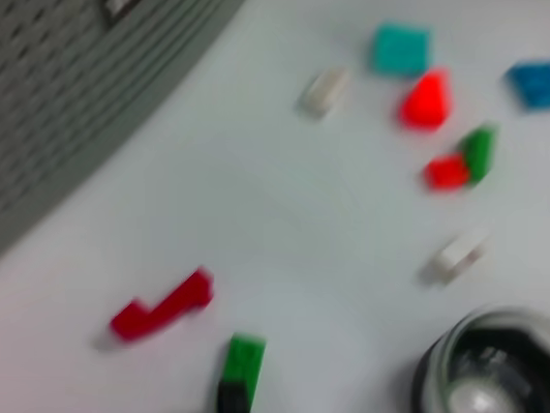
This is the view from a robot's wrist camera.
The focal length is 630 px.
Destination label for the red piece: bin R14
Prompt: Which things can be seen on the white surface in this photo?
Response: Coloured blocks, small white pieces, round container

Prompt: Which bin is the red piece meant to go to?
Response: Bin R14

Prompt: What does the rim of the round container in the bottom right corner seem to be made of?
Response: Shiny metal or glass

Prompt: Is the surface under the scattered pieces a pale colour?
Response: Yes, the surface is white or pale grey.

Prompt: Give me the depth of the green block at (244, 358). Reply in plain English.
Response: I'd say 283 millimeters.

